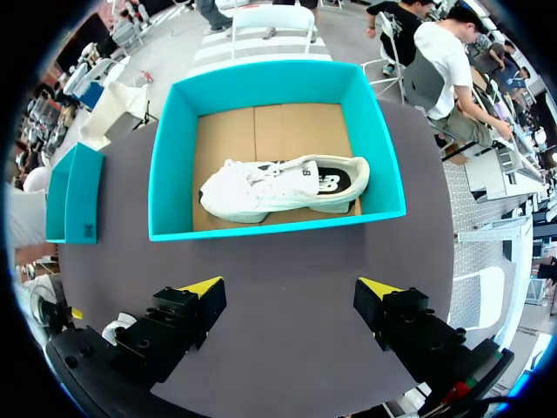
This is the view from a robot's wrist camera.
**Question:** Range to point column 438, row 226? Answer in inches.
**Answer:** 14.7

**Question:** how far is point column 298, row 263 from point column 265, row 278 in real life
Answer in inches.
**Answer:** 2.8

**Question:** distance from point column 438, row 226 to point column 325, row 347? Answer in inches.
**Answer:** 16.3

